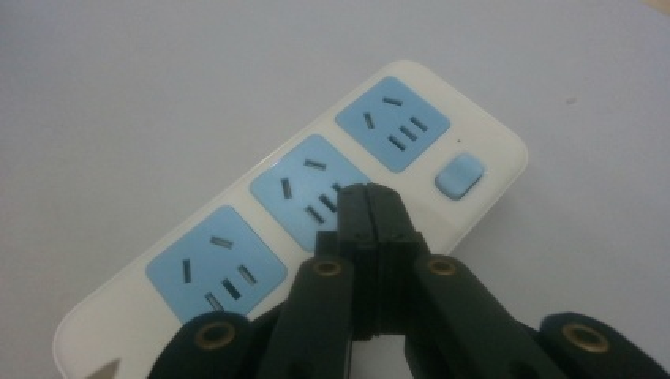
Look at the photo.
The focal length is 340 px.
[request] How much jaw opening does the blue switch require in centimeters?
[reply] 1.2 centimetres.
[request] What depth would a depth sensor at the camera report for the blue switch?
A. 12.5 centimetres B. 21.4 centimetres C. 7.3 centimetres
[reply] A
